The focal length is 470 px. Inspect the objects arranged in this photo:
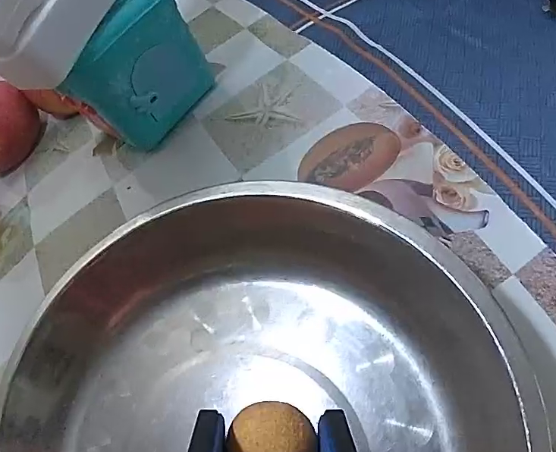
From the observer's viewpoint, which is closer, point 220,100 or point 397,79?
point 397,79

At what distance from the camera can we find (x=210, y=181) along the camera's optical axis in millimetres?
249

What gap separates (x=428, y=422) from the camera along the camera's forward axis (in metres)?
0.151

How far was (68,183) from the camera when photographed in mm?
297

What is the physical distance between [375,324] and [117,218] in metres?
0.162

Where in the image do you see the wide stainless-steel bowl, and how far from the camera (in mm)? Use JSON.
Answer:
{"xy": [419, 340], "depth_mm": 163}

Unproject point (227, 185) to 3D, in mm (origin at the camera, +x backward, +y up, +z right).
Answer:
(-197, 17, -21)

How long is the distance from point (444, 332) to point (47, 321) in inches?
6.93

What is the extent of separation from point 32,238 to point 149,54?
0.473 feet

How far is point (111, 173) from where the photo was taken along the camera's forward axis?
283 mm

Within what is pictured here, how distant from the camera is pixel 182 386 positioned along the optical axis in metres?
0.193

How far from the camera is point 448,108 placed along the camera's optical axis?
22.1cm

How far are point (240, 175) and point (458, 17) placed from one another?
0.558 ft

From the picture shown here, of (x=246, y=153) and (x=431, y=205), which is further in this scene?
(x=246, y=153)

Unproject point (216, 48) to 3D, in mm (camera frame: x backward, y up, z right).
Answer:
(-315, 129, -42)

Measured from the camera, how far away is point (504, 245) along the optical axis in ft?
0.578

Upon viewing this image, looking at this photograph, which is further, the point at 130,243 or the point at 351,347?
the point at 130,243

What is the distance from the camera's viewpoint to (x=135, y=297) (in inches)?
8.34
